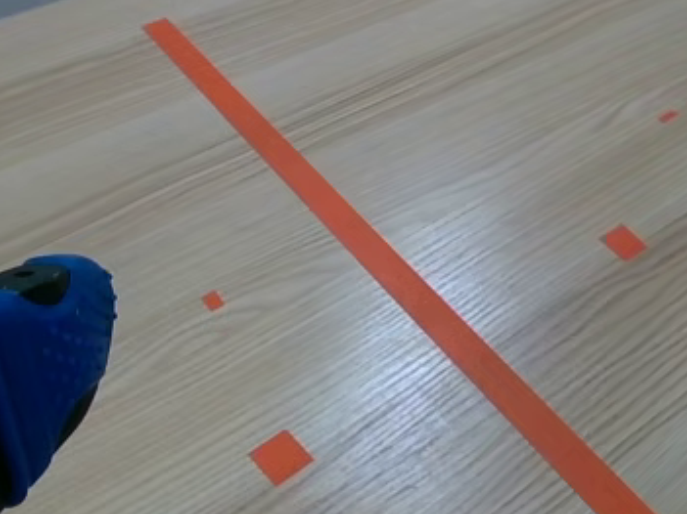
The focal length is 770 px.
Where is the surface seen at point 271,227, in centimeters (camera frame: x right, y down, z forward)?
(-3.8, -1.6, 41.1)

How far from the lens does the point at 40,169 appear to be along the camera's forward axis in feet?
1.434

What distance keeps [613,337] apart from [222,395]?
0.187m

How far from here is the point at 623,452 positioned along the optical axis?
32.8 cm

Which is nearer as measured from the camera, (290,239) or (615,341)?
(615,341)

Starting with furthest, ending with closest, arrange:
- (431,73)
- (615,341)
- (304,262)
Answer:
(431,73), (304,262), (615,341)

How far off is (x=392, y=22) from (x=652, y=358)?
0.300m

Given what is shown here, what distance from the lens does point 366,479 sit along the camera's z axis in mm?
319

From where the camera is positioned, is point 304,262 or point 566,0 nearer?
point 304,262

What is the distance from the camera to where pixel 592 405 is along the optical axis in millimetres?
343

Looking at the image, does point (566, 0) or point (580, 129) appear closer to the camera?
point (580, 129)

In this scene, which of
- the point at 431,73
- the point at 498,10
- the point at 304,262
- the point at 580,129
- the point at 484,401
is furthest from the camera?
the point at 498,10

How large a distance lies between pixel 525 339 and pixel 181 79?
0.275 m

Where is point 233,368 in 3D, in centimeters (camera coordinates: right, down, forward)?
(-5.0, 5.1, 35.4)

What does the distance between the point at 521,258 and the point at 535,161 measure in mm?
78

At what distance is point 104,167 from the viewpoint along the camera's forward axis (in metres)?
0.439

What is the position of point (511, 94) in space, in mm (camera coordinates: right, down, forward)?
(107, -104, 488)

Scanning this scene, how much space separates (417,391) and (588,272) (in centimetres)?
11.6

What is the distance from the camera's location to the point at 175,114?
47.0 centimetres

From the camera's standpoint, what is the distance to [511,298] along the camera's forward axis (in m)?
0.382

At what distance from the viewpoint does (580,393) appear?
1.139 feet

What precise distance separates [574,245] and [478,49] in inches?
7.03

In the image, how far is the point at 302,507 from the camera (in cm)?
31.1
